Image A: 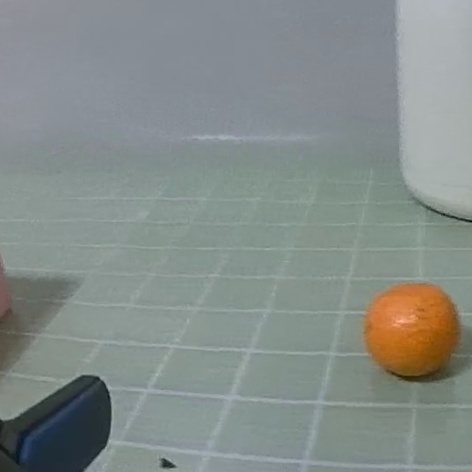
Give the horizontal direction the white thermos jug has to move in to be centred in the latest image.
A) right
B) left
B)
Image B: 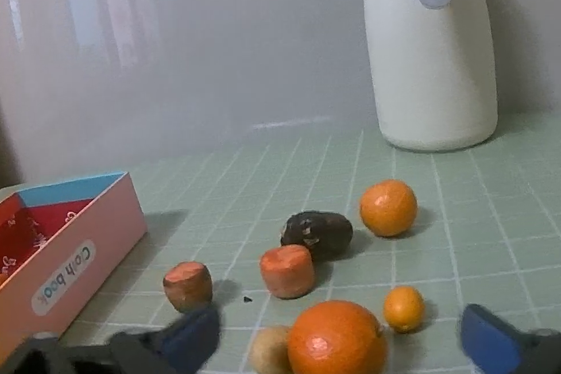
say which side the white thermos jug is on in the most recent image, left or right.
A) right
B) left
A)
